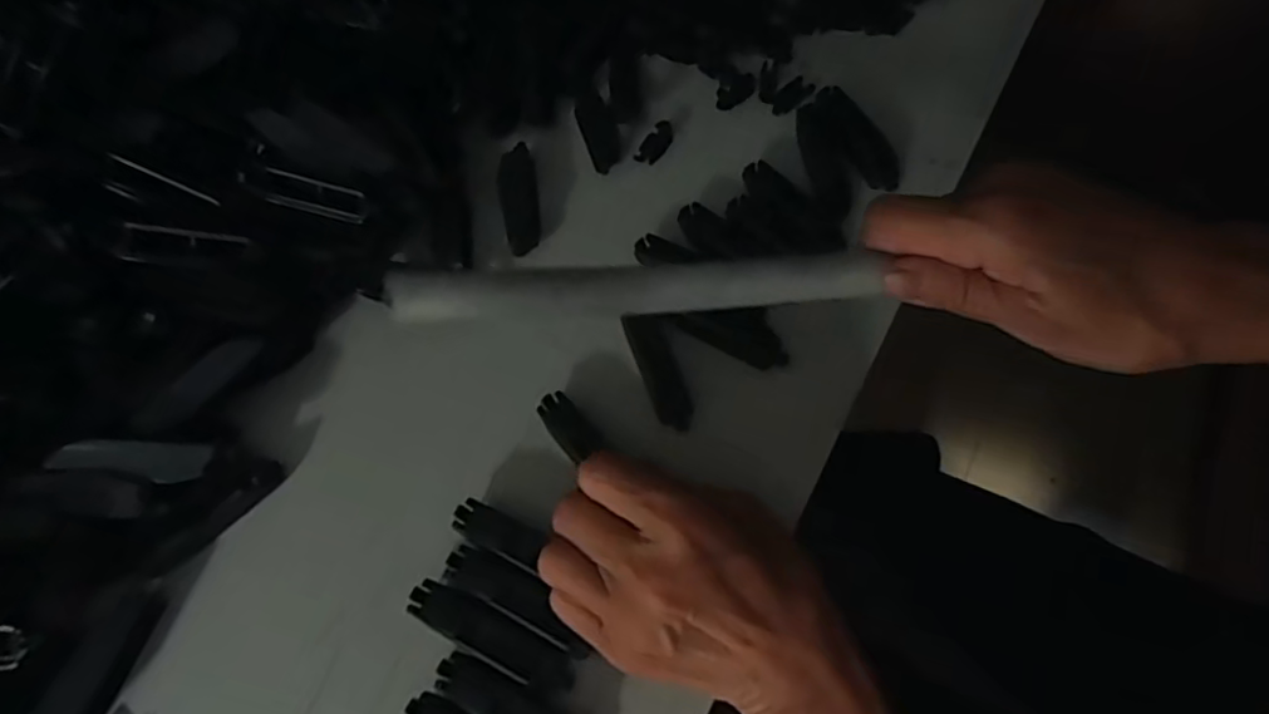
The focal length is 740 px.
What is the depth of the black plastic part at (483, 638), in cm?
30.8
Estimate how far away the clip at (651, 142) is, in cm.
44.3
